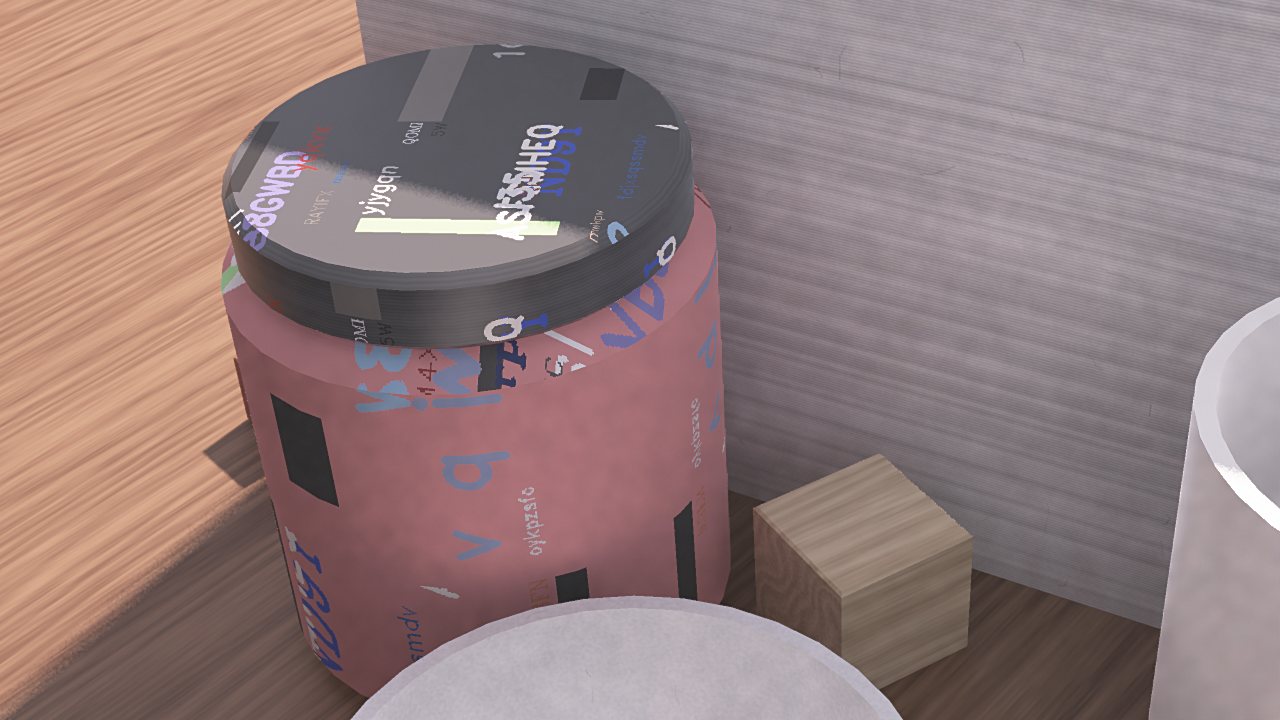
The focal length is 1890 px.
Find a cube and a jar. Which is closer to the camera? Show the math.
Cube: pixel (866, 569), depth ≈ 34.2 cm
Jar: pixel (478, 346), depth ≈ 30.5 cm
Depths: 30.5 < 34.2
Answer: jar
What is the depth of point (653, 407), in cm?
32.2
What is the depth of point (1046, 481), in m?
0.360
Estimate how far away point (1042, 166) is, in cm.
32.2
